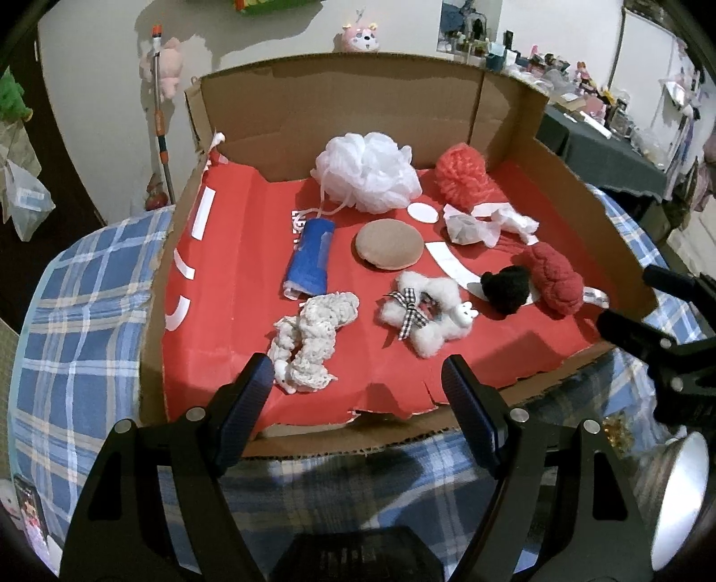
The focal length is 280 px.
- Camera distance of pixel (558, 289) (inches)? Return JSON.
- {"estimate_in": 7.1}
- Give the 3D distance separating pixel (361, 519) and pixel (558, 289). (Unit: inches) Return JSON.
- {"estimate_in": 8.5}
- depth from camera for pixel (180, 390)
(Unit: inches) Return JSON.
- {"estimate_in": 4.6}
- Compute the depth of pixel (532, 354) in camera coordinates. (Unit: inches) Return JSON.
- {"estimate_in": 6.7}
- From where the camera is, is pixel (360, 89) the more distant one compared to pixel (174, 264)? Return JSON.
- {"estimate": true}
